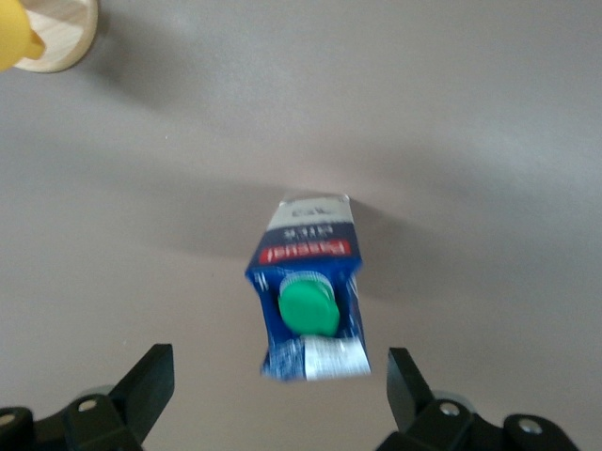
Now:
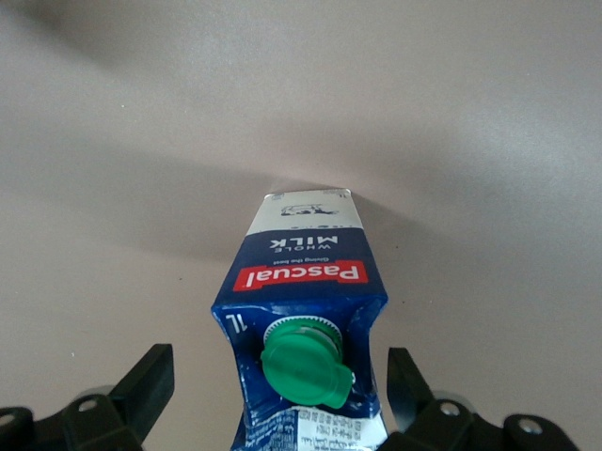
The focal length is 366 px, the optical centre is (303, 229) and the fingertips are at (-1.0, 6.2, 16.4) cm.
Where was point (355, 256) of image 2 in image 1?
[343, 239]
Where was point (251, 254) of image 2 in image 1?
[270, 241]
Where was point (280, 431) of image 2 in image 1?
[293, 354]
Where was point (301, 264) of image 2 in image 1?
[305, 244]
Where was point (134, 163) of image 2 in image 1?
[175, 181]
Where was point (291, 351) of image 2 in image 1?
[297, 298]
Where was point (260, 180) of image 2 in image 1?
[275, 191]
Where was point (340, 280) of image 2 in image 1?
[332, 254]
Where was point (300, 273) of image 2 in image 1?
[304, 250]
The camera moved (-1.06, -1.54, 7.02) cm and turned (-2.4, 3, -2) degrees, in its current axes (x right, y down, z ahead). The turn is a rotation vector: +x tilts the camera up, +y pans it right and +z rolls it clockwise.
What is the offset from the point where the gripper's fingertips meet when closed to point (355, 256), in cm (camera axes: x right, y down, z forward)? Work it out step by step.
Same point in image 1: (343, 239)
Lens distortion: small
Without the rotation = (343, 239) rotated by (2.4, -3, 2) degrees = (324, 225)
Shift in x = 324 - 355 = -31 px
Pixels from centre = 324 - 303 = 21 px
Depth = (focal length * move right - pixels from centre * move ahead) / shift = (366 * (-1.06) - 21 * 7.02) / (-31) = (-387.96 - 147.42) / (-31) = -535.38 / (-31) = 17.3 cm
Right of the camera = (x - centre x) * depth / focal length = (355 - 303) * 17.3 / 366 = 2.5 cm
Down from the camera = (y - centre y) * depth / focal length = (256 - 229) * 17.3 / 366 = 1.3 cm
Offset = (right, down, depth) - fingertips = (2.5, 1.3, 17.3) - (-1.0, 6.2, 16.4) = (3.5, -4.9, 0.9) cm
If I closed now, would that point be between the fingertips? no
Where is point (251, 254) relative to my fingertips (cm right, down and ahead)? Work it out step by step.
Same point in image 1: (270, 241)
Lens distortion: small
Without the rotation = (270, 241) rotated by (2.4, -3, 2) degrees = (250, 224)
Shift in y = 224 - 254 = -30 px
Pixels from centre = 224 - 229 = -5 px
Depth = (focal length * move down - pixels from centre * move ahead) / shift = (366 * (-1.54) - (-5) * 7.02) / (-30) = (-563.64 - (-35.1)) / (-30) = -528.54 / (-30) = 17.6 cm
Right of the camera = (x - centre x) * depth / focal length = (251 - 303) * 17.6 / 366 = -2.5 cm
Down from the camera = (y - centre y) * depth / focal length = (254 - 229) * 17.6 / 366 = 1.2 cm
Offset = (right, down, depth) - fingertips = (-2.5, 1.2, 17.6) - (-1.0, 6.2, 16.4) = (-1.5, -5.0, 1.2) cm
If I closed now, would that point be between the fingertips? no
